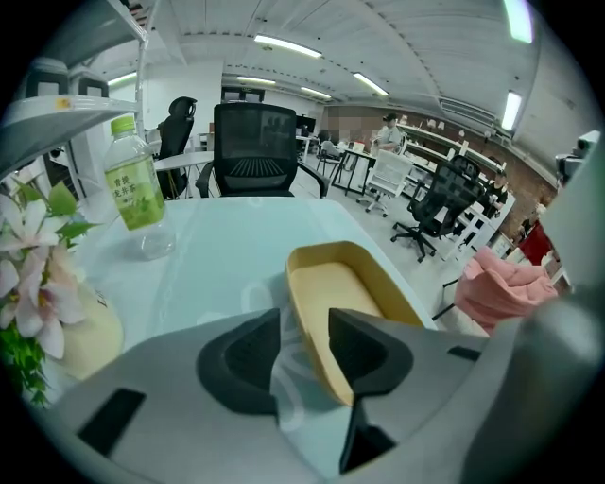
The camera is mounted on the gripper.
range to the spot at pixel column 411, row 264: 1253 mm
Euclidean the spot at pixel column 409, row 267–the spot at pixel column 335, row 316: 1555 mm
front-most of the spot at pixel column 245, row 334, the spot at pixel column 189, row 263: the spot at pixel column 245, row 334
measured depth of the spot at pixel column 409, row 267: 1213 mm
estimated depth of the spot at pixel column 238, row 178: 739 mm
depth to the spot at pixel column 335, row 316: 87 mm
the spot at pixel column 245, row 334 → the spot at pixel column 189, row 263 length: 175 mm
